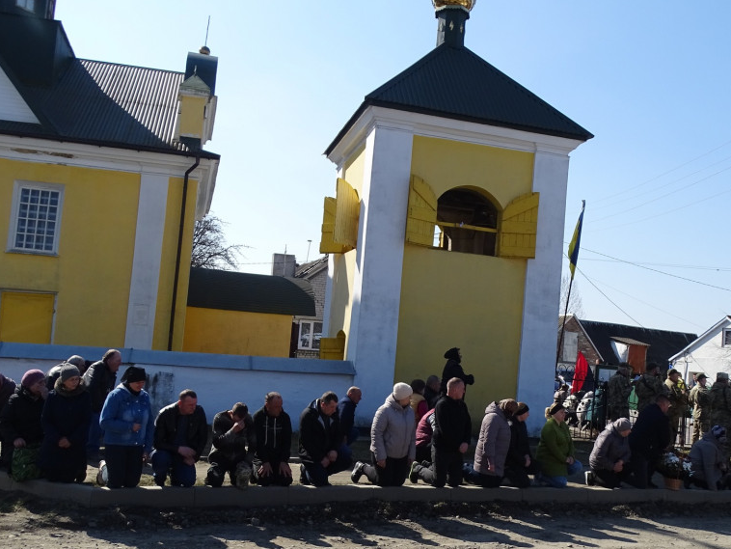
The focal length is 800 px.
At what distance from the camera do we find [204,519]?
863 cm

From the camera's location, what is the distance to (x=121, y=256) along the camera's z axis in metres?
20.2

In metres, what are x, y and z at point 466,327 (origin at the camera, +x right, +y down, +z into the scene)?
(2.16, 1.13, 17.02)

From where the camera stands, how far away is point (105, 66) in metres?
25.5

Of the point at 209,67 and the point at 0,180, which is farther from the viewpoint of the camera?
the point at 209,67

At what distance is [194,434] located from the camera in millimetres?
9543

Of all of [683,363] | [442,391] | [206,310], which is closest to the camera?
[442,391]

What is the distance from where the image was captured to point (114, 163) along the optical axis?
2028 centimetres

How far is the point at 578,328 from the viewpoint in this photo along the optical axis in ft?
210

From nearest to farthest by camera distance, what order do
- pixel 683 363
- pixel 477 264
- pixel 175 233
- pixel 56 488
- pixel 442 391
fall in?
pixel 56 488 < pixel 442 391 < pixel 477 264 < pixel 175 233 < pixel 683 363

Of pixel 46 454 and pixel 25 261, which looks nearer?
pixel 46 454

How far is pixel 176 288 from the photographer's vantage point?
2043 cm

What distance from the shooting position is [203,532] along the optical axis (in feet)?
26.9

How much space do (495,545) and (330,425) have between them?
2692mm

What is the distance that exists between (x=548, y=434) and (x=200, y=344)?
1552cm

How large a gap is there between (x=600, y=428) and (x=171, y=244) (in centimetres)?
1161

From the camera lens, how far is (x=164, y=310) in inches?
799

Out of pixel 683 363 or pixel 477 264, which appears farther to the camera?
pixel 683 363

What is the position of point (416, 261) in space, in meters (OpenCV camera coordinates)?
(1.07, -0.26, 16.77)

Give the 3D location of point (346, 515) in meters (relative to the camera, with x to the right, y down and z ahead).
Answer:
(-0.21, 2.77, 9.22)

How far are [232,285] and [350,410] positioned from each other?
15303 millimetres

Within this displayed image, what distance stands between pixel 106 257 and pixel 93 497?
40.9 feet

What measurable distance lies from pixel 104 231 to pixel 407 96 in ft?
27.8
